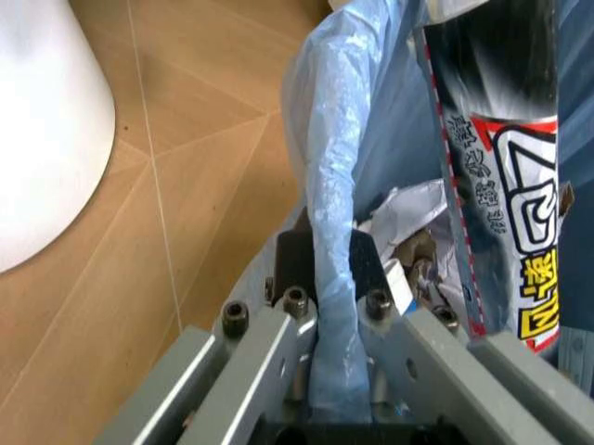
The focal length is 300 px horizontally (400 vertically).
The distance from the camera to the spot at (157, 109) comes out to 51.6 cm.
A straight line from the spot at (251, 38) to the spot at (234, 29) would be 3.8 cm long.
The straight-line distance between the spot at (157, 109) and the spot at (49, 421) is 36.9 cm.
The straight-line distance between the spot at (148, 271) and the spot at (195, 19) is 38.9 cm.
